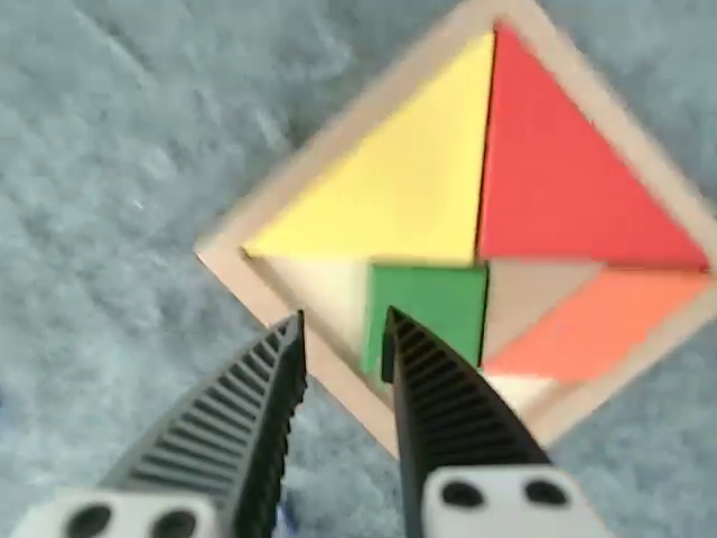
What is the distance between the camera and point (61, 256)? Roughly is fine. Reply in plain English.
The depth is 16 cm.

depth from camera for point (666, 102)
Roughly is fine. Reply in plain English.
It's 14 cm away.

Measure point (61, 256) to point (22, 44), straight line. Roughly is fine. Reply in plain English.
I get 6 cm.

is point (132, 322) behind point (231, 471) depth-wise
yes

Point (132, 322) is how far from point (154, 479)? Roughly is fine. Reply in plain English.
Approximately 9 cm.

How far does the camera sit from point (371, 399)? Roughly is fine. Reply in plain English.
Maybe 16 cm.

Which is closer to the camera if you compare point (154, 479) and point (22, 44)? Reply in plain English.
Pretty sure it's point (154, 479).

